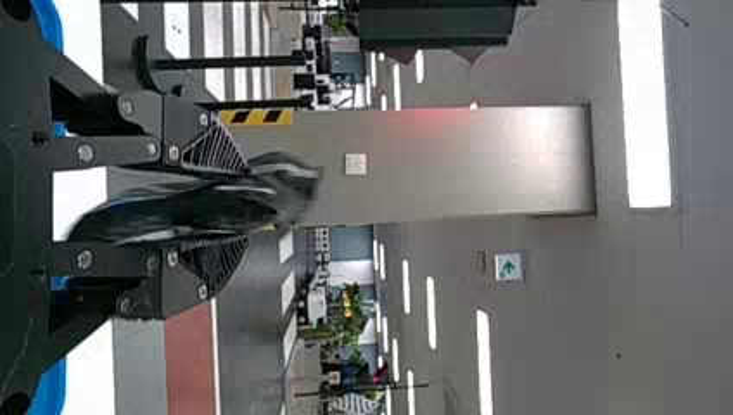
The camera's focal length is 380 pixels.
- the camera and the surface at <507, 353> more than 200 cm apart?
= Yes.
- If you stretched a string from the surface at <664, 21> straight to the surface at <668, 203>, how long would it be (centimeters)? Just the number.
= 89.5
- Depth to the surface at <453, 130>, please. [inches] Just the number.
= 91.8
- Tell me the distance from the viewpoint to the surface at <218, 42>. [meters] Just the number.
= 3.500
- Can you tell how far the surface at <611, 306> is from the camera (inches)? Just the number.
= 90.4
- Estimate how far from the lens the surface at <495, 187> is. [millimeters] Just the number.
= 2328
